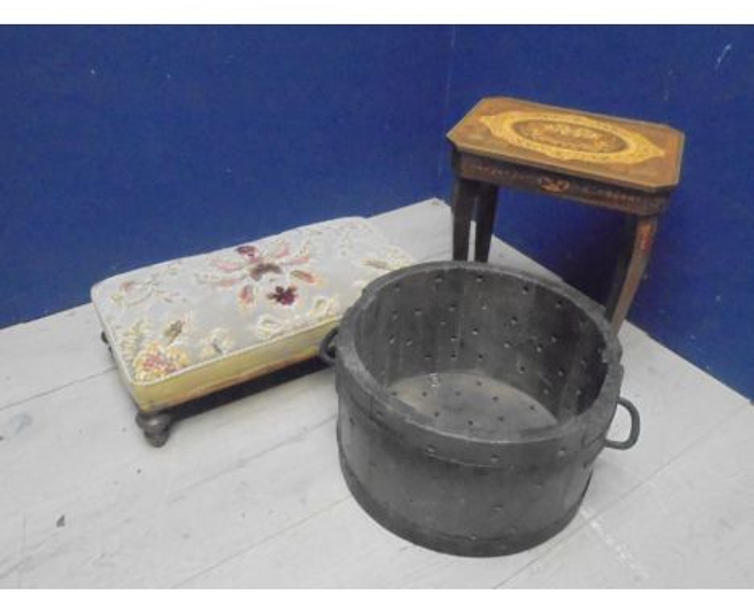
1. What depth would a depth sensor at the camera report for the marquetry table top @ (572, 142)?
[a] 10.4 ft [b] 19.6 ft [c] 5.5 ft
[c] 5.5 ft
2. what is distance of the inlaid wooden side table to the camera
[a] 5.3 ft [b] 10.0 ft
[a] 5.3 ft
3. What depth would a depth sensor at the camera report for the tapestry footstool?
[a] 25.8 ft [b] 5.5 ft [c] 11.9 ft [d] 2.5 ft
[b] 5.5 ft
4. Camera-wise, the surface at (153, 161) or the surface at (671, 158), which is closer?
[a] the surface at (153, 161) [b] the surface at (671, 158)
[b] the surface at (671, 158)
